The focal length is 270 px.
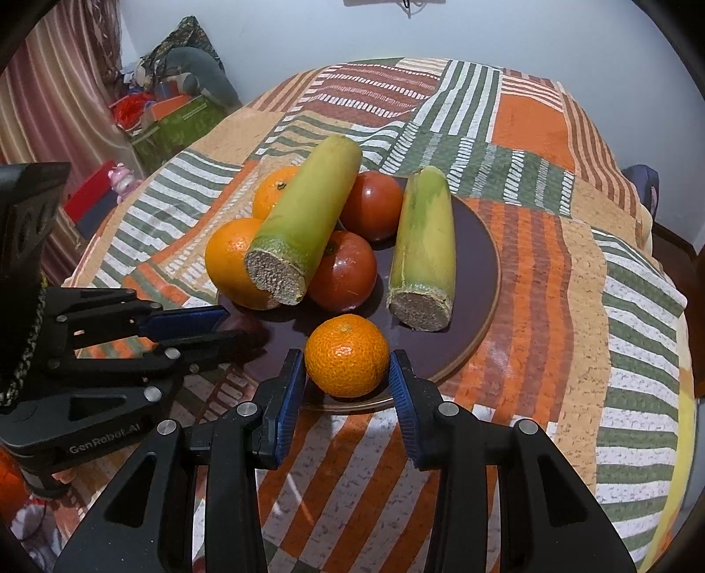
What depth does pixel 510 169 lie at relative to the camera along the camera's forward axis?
234 millimetres

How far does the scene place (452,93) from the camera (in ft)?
1.01

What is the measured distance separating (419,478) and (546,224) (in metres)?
0.21

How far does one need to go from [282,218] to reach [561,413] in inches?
6.89

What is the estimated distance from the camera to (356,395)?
0.11m

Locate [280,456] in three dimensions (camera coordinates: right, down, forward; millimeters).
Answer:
(-18, 46, 66)

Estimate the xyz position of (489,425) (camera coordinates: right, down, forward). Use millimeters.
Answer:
(46, 42, 70)

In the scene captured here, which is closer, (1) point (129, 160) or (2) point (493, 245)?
(2) point (493, 245)

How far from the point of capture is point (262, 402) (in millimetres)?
82

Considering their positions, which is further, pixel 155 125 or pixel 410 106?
pixel 155 125

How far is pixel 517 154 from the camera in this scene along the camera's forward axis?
0.768ft

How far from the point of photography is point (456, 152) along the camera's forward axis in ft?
0.85

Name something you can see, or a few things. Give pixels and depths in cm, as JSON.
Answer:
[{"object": "striped cloth", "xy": [573, 273], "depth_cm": 13.8}, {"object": "plate", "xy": [487, 269], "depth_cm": 14.3}, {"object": "mandarin", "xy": [347, 355], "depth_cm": 10.6}]

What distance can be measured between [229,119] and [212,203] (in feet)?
0.60

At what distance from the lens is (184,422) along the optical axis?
13.0cm

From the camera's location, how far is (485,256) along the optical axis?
0.486ft

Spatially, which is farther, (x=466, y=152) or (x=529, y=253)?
(x=466, y=152)

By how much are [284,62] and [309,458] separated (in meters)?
1.47
